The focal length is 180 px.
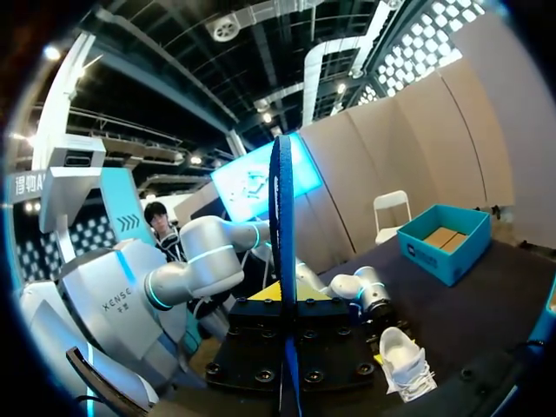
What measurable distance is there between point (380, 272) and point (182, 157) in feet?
18.369

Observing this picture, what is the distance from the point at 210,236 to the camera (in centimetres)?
39.5

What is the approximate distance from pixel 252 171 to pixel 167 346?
1732mm

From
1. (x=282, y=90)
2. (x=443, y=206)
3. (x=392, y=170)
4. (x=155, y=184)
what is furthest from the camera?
(x=155, y=184)

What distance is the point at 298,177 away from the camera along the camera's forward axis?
1905mm

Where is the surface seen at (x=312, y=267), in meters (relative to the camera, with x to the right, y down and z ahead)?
(0.293, 0.710, 2.352)

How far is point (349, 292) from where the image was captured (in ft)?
1.710

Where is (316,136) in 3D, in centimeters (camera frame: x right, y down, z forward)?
(31.0, -90.3, 200.5)

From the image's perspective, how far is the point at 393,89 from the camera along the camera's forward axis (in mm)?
3382

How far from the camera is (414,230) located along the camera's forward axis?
75.5 centimetres

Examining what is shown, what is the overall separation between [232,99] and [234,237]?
15.810 ft

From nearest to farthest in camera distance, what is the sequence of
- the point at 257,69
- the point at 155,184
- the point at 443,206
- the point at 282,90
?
the point at 443,206, the point at 257,69, the point at 282,90, the point at 155,184

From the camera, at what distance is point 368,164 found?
2.004 m

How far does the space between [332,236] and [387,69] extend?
4608 millimetres

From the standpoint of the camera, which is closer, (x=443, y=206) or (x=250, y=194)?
(x=443, y=206)

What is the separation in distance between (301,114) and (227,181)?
16.393 feet

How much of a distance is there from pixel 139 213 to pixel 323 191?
2.550m

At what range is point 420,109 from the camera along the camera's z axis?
153.5cm

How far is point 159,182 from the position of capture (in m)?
4.753

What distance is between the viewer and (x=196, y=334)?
193.3cm

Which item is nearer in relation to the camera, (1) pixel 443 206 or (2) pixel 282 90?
(1) pixel 443 206

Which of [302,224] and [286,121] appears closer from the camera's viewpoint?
[302,224]

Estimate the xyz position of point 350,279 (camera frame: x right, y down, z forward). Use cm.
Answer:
(20.2, 22.0, 56.4)
